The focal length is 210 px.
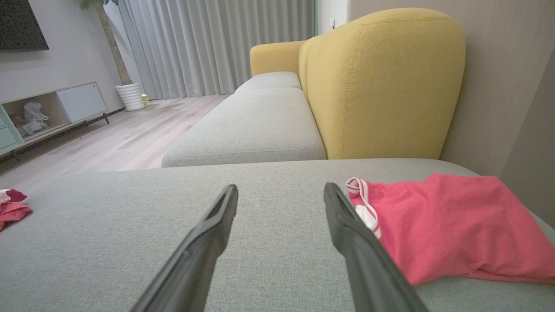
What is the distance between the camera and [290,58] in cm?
261.4

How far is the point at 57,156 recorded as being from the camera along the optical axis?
5.832 ft

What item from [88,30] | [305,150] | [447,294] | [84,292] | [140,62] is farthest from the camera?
[140,62]

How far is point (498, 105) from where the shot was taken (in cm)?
43.6

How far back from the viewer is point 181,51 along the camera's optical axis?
347.2 centimetres

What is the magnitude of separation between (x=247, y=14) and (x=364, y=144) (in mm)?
3557

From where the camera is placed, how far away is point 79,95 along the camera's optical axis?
2190 millimetres

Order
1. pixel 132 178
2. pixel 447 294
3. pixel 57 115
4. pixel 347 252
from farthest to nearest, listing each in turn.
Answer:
pixel 57 115, pixel 132 178, pixel 447 294, pixel 347 252

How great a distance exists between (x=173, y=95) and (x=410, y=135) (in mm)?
4188

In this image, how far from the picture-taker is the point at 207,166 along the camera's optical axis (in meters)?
0.54

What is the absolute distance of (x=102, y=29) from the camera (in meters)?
2.85

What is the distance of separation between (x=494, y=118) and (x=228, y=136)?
2.328 feet

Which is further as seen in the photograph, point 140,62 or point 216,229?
point 140,62

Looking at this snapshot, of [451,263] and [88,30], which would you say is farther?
[88,30]

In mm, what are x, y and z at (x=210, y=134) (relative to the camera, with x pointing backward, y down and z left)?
(-762, -139, 241)

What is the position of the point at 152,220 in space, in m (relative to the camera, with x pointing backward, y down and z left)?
(-0.345, 0.077, 0.204)

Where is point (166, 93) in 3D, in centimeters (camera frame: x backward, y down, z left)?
(-382.8, -144.7, 200.5)

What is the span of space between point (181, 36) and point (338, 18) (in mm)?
2723

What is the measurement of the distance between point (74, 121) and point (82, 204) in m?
2.51

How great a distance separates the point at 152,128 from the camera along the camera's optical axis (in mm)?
2224

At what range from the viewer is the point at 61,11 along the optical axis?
2.29 meters

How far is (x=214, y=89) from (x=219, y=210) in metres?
4.08

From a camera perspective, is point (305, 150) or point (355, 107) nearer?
point (355, 107)
